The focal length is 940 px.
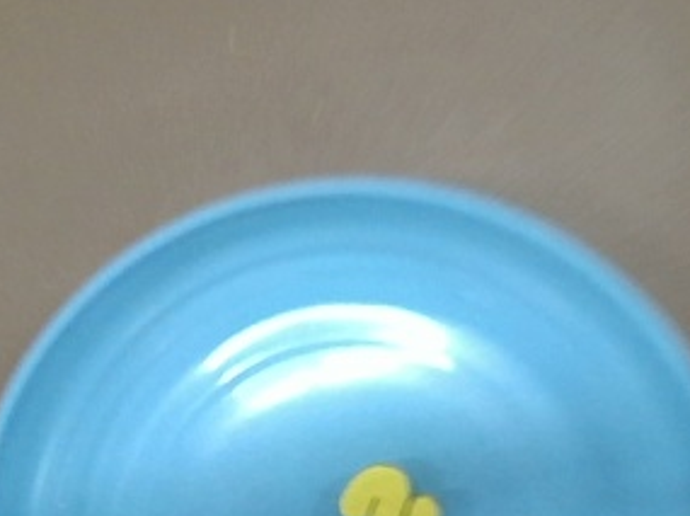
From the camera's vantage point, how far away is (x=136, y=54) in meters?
0.272

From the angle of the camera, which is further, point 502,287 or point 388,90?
point 388,90

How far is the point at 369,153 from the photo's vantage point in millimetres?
265

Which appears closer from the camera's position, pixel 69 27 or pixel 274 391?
pixel 274 391

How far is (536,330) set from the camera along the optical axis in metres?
0.246

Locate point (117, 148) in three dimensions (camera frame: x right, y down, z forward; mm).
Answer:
(-64, -30, 269)

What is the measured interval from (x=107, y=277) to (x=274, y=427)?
6.0cm

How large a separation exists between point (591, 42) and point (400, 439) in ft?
0.397

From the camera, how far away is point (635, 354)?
236 millimetres

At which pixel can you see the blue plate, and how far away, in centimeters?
(161, 463), 25.1 centimeters

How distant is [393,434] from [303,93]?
0.098 meters

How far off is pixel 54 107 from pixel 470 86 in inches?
4.63

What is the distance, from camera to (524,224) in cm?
23.7

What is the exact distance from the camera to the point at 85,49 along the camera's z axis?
27.3cm

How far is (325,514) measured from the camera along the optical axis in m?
0.249

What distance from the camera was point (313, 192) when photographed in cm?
24.3

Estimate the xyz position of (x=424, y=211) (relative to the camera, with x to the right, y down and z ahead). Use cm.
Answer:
(2.0, -1.1, 24.3)
